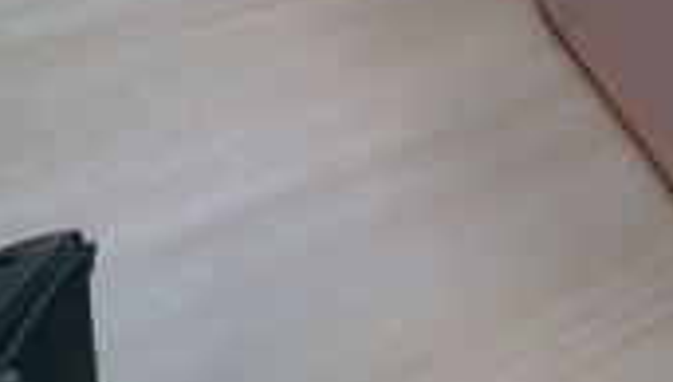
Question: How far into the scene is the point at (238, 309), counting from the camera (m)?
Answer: I'd say 0.180 m.

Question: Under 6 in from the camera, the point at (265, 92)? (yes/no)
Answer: no

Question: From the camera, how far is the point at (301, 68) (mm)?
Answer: Looks like 215 mm.

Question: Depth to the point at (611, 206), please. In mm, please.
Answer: That's 234 mm.

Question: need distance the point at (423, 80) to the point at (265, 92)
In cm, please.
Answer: It's about 4.6 cm.

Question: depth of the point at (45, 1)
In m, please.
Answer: The point at (45, 1) sits about 0.196 m away.

